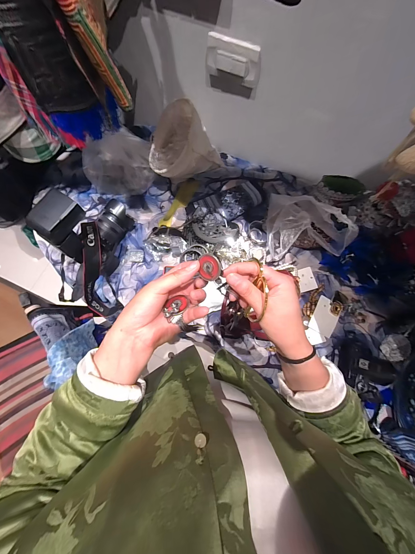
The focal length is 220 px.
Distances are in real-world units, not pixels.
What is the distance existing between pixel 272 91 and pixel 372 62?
216 millimetres

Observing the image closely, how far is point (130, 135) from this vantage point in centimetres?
71.2

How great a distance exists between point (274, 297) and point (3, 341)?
1695 millimetres

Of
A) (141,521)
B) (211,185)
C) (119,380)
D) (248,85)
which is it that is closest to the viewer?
(141,521)

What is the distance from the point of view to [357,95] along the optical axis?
1.673ft

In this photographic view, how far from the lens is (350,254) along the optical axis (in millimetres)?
631

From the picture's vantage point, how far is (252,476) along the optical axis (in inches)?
7.21

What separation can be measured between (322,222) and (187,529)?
579 millimetres

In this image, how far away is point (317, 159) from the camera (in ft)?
2.166

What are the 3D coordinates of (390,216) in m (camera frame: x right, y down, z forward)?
(0.467, -0.155, 0.574)

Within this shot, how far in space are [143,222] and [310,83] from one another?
0.555 metres

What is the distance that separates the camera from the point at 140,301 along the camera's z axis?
0.257m

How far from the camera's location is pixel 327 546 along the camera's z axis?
0.461 ft

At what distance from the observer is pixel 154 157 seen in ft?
1.994

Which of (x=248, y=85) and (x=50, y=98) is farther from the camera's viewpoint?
(x=248, y=85)

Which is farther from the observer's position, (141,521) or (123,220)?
(123,220)

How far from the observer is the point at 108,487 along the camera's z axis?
171 mm

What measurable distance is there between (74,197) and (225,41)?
0.562 m

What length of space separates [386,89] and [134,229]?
67.8 centimetres

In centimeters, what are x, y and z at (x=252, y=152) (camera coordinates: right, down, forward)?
(14.8, -40.6, 73.4)

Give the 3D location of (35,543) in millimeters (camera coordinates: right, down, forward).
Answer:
(-118, 182, 154)

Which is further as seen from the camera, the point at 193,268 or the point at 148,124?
the point at 148,124

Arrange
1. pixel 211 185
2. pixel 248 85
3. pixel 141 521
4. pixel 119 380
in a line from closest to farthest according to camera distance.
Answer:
1. pixel 141 521
2. pixel 119 380
3. pixel 248 85
4. pixel 211 185
